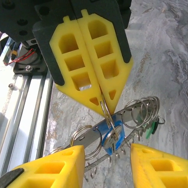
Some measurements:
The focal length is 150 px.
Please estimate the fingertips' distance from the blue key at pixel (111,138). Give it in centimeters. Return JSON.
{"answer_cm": 2.4}
